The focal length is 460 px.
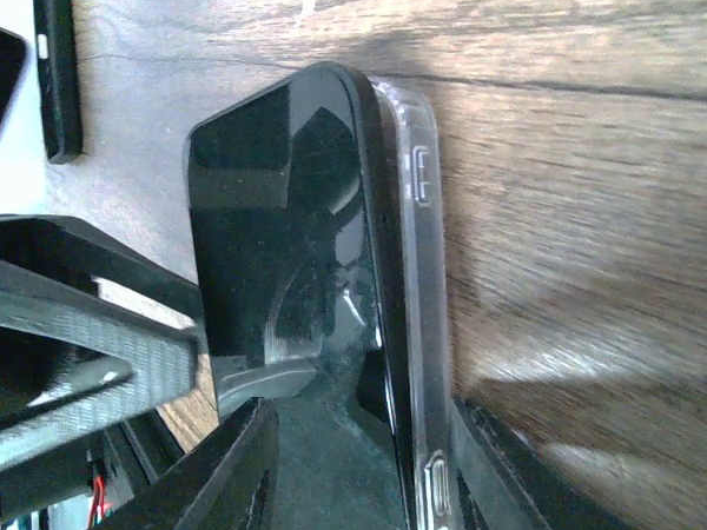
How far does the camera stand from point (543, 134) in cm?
7.9

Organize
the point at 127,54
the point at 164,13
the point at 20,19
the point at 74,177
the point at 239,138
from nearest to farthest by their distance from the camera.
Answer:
the point at 239,138 < the point at 164,13 < the point at 127,54 < the point at 74,177 < the point at 20,19

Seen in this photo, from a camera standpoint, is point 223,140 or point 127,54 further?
point 127,54

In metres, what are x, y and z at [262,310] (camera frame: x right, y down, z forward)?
(-0.024, 0.012, 0.120)

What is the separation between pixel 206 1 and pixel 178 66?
0.034m

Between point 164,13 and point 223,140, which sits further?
point 164,13

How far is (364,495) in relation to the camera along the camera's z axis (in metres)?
0.099

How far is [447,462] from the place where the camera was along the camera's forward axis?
0.302 feet

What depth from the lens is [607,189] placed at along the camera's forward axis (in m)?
0.073

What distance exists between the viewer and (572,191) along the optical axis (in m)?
0.077

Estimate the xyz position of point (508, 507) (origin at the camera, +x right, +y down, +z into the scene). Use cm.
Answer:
(2.1, 3.3, 6.3)

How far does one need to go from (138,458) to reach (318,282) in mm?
250

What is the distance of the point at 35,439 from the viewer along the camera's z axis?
119 millimetres

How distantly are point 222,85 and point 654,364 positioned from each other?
158mm

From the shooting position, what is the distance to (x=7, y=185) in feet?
1.673

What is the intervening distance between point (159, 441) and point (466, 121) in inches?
10.23

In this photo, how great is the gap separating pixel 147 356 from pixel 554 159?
0.349 ft

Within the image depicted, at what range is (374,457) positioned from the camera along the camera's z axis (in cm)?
9.5

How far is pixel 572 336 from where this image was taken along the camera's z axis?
3.11 inches

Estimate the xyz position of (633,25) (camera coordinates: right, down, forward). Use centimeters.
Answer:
(4.2, -3.6, 6.8)

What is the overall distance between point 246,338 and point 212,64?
0.108m

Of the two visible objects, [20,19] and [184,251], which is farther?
[20,19]

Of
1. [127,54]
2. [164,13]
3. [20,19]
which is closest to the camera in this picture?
[164,13]
